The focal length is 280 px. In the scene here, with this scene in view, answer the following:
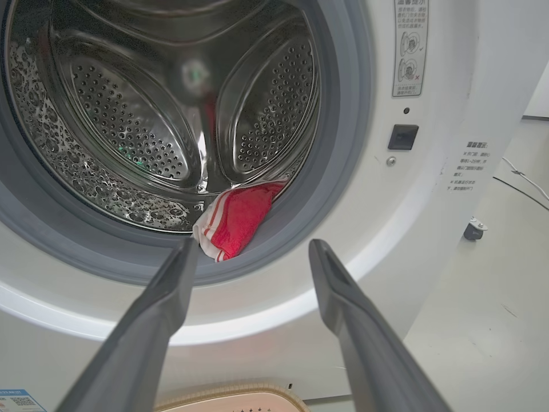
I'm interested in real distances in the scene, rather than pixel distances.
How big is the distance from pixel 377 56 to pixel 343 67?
0.03 metres

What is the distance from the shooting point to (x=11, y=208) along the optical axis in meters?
0.21

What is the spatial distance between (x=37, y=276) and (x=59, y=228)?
0.183 feet

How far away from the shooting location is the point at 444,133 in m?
0.23

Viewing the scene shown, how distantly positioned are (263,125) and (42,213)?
404 mm

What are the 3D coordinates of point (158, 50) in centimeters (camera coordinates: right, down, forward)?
(-18.5, -25.0, 44.4)

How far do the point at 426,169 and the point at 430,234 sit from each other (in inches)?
2.74

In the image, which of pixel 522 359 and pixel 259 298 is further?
pixel 522 359

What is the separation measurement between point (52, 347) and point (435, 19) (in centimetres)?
43.9

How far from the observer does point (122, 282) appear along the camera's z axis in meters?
0.26

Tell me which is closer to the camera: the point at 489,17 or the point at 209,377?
the point at 489,17

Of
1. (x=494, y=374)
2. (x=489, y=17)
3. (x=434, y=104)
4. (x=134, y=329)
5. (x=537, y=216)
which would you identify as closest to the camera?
(x=134, y=329)

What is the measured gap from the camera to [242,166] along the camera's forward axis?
57.6cm

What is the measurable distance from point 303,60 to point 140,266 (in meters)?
0.43

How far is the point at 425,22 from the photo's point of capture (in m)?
0.20

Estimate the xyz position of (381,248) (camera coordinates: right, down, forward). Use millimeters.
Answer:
(105, 42, 279)

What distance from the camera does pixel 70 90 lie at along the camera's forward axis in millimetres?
465

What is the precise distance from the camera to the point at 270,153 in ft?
1.89

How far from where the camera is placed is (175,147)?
0.54 metres

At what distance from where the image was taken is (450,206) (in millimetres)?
262

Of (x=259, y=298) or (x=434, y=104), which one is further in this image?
(x=259, y=298)

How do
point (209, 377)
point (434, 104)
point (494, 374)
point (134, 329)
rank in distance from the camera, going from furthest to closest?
1. point (494, 374)
2. point (209, 377)
3. point (434, 104)
4. point (134, 329)

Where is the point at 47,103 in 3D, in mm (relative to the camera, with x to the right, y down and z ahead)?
(-359, -163, 421)
